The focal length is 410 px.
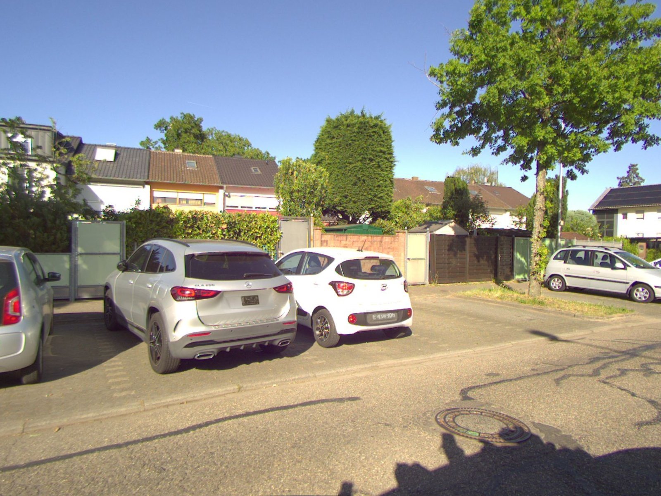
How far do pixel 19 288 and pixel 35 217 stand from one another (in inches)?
212

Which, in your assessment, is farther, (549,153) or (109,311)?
(549,153)

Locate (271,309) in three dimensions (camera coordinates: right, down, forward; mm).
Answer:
(-762, 766, 5200)

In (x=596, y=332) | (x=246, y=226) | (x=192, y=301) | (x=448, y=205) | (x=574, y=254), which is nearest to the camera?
(x=192, y=301)

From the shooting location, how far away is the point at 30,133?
14.3 m

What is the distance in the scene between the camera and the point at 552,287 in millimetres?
15707

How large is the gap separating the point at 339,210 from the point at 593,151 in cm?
1314

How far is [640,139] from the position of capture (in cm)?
1249

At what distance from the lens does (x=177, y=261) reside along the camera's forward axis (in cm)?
480

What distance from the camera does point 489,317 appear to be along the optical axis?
30.6 ft

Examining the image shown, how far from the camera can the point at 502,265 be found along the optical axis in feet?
58.8

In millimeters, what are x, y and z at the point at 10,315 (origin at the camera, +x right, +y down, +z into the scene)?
(-3393, 692, 4112)

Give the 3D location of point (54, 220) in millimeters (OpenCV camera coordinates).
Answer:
(-6201, -599, 8781)

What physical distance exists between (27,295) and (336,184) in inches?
683

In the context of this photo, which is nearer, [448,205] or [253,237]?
[253,237]

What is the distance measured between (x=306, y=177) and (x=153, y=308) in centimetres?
1215

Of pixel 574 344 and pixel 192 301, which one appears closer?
pixel 192 301

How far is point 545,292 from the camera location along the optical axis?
14.5 m

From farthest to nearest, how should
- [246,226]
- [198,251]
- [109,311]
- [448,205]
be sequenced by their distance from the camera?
[448,205] > [246,226] > [109,311] > [198,251]

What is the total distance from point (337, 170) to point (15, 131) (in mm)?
13583

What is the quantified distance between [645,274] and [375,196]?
37.8 ft

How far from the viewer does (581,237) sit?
22.6 m

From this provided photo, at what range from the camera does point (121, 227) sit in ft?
31.4
